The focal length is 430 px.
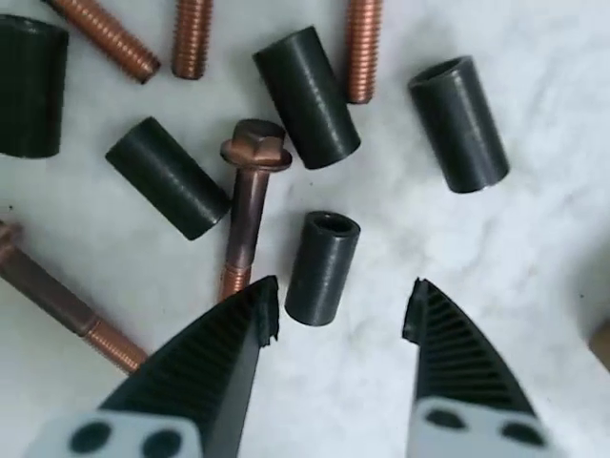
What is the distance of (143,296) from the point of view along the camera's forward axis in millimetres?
156

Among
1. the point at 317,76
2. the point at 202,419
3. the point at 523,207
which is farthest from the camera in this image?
the point at 523,207

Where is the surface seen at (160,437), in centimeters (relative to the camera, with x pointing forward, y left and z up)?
(7.1, 2.5, -3.4)

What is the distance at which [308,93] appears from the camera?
0.110 metres

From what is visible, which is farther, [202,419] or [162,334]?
[162,334]

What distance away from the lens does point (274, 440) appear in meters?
0.187

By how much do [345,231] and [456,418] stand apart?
0.067 meters

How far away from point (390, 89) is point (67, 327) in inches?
5.31

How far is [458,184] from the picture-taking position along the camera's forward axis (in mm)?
122

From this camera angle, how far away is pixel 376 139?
129 millimetres

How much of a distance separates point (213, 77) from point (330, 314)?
0.264 feet

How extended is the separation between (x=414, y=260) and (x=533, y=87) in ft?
0.206

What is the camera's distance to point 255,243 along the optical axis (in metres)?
0.139

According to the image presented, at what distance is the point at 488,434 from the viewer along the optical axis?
0.072 m

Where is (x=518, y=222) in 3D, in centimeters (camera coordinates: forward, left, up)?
(13.9, -6.6, 0.2)

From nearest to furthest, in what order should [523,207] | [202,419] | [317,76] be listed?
[202,419], [317,76], [523,207]

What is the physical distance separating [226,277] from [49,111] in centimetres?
7.0

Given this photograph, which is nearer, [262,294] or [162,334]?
[262,294]

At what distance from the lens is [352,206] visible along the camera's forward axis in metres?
0.138

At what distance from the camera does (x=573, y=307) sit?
0.499ft

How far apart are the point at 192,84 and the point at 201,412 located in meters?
0.088

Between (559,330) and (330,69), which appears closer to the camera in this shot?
(330,69)

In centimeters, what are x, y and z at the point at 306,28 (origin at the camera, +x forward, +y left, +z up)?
(10.5, 0.2, 4.9)
